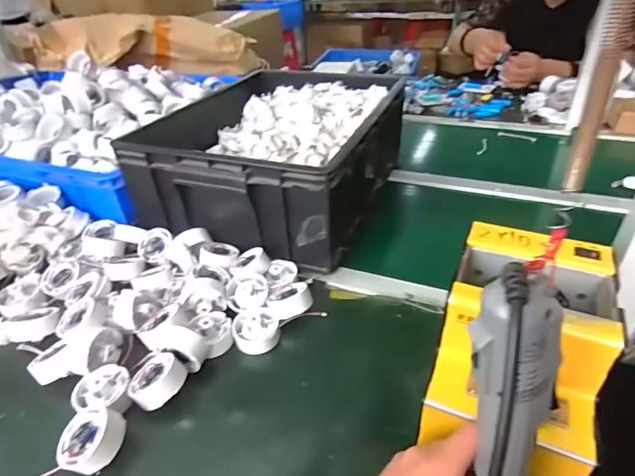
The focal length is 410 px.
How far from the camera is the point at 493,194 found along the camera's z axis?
78.1 centimetres

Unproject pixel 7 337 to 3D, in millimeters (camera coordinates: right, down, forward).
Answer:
(-382, 123, 508)

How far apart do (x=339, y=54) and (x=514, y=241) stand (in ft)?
6.992

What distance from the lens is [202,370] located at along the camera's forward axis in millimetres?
464

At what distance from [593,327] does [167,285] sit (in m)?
0.473

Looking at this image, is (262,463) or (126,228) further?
(126,228)

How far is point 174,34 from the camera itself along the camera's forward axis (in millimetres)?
1199

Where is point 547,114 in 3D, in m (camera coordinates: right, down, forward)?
(0.581, -0.313, 1.041)

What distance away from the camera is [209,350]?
46.8cm

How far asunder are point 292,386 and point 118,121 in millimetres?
586

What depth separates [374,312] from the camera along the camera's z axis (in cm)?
52.4

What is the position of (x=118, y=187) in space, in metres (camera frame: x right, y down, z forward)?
(-0.314, -0.079, 0.648)

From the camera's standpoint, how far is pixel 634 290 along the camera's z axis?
0.411 meters

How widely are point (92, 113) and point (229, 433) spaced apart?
634 millimetres

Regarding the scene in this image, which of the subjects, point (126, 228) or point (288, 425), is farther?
point (126, 228)

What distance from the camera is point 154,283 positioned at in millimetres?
566

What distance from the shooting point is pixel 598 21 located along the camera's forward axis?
2.823 feet

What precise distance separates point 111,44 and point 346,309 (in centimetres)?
116.4

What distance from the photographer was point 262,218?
564 mm

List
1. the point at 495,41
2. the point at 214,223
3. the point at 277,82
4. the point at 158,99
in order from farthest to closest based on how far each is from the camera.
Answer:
the point at 495,41 → the point at 277,82 → the point at 158,99 → the point at 214,223

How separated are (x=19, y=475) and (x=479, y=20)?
168.4cm

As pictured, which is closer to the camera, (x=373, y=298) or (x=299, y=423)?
(x=299, y=423)

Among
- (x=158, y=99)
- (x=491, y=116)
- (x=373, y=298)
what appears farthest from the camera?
(x=491, y=116)
